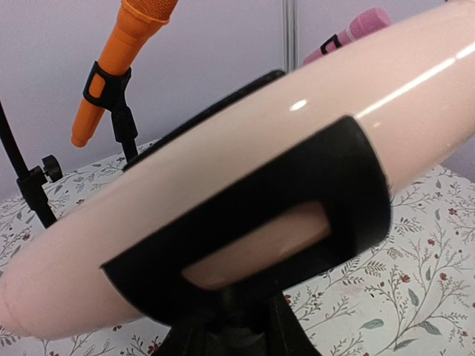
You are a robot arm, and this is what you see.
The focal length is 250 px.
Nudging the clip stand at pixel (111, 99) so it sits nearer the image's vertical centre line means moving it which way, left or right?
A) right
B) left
A)
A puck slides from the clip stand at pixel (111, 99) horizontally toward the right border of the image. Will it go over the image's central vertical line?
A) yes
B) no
A)
